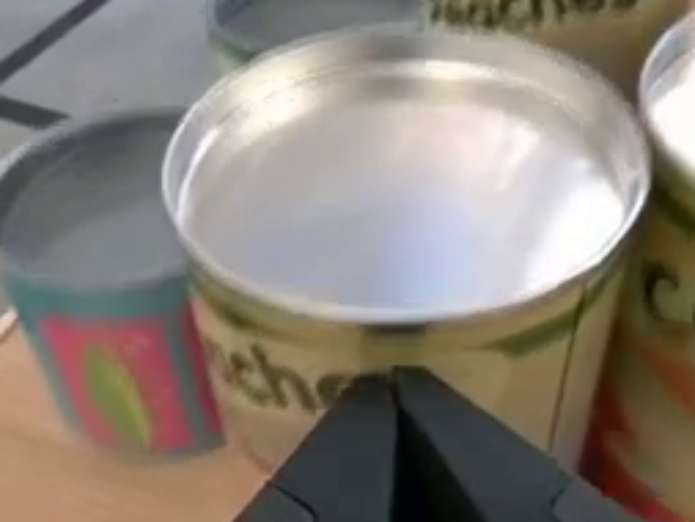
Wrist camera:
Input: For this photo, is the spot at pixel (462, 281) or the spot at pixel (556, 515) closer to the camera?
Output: the spot at pixel (556, 515)
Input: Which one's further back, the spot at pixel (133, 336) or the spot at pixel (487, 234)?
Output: the spot at pixel (133, 336)
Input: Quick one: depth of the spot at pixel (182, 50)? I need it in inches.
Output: 81.0 inches
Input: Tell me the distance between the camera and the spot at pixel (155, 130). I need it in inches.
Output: 8.3 inches
